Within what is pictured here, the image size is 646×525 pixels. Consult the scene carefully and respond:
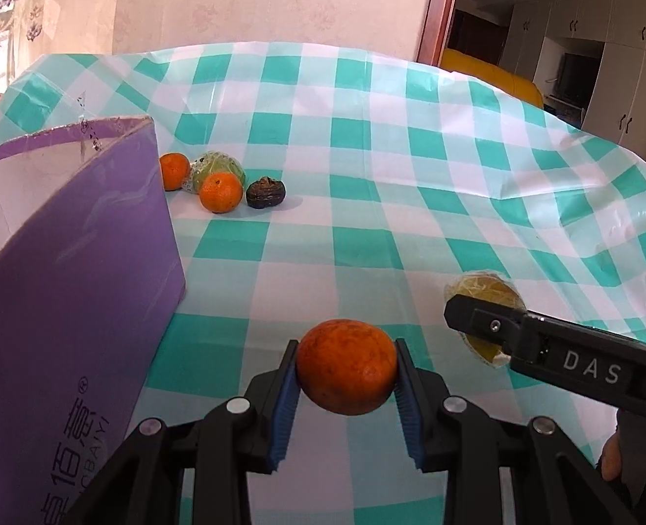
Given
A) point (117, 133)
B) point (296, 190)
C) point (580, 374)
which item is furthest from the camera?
point (296, 190)

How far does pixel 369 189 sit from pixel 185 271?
232mm

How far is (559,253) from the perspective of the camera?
12.02 inches

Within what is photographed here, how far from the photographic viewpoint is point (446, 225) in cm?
31.1

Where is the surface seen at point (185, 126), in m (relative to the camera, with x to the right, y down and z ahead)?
(-0.207, -0.200, 0.382)

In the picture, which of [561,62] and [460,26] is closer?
[561,62]

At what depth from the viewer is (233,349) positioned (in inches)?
6.72

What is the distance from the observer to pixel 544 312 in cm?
21.7

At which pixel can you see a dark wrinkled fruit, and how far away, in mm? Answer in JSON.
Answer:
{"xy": [265, 192], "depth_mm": 285}

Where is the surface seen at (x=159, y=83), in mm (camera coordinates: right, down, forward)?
(-269, -288, 372)

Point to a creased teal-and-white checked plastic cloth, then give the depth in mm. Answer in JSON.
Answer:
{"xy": [399, 158], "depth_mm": 396}

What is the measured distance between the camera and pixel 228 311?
192 millimetres

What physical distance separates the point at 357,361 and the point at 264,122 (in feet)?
1.296

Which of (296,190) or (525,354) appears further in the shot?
(296,190)

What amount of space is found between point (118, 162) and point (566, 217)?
0.505m

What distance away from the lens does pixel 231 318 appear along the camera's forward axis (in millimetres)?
188

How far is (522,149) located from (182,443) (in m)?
0.563

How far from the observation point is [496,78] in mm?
1114

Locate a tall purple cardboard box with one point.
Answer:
(70,286)

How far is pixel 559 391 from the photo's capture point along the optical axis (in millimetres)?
154

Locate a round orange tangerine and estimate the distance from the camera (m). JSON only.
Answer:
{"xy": [347, 366], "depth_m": 0.095}
